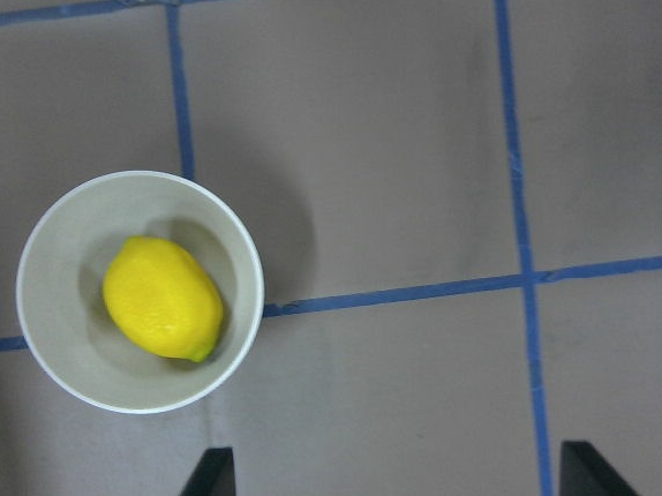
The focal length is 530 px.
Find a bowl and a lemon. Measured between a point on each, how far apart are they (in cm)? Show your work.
Bowl: pixel (53, 354), depth ≈ 33.6 cm
Lemon: pixel (164, 299), depth ≈ 34.0 cm
Difference in the image plane ≈ 7.7 cm
Depth difference = 34.0 - 33.6 = 0.4 cm
Total distance = √(difference in the image plane² + depth difference²) = √(7.7² + 0.4²) = 7.7 cm
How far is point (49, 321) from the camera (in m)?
0.342
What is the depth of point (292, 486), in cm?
40.6
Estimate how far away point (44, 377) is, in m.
0.399
